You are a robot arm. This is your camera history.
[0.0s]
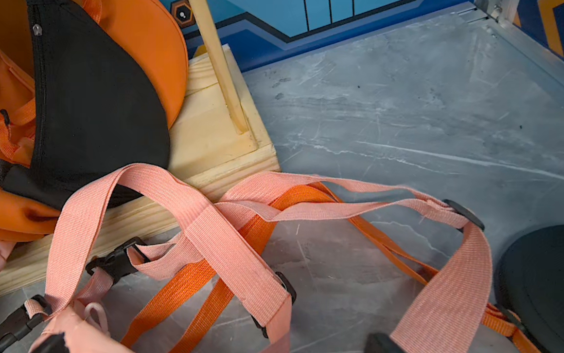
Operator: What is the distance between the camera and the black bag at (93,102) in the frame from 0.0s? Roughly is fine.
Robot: 0.37 m
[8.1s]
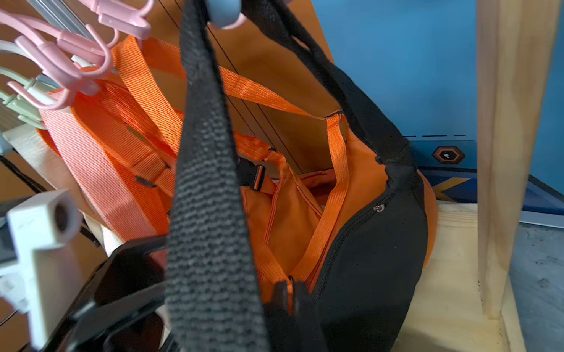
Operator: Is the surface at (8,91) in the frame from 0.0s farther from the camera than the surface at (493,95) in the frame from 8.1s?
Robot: Yes
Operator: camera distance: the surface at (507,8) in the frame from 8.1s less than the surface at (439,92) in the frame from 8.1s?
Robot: Yes
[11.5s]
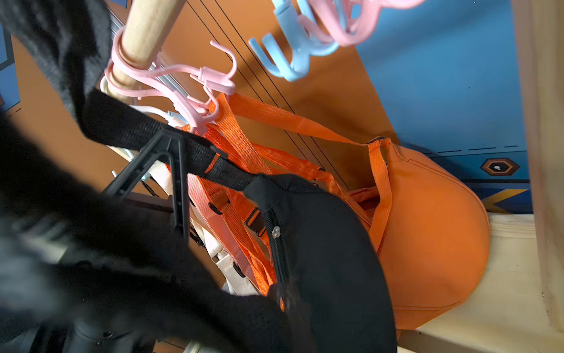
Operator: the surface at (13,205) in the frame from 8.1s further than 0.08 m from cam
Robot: Yes
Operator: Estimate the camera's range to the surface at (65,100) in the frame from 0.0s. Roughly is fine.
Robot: 0.35 m
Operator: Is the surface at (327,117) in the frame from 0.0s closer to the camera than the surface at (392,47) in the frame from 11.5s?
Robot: No
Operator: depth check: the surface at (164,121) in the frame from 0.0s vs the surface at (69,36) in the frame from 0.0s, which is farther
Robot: The surface at (164,121) in the frame from 0.0s
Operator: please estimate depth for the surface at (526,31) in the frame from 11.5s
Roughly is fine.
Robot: 0.09 m
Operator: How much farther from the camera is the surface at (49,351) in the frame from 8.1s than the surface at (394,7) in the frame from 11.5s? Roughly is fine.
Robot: 0.07 m
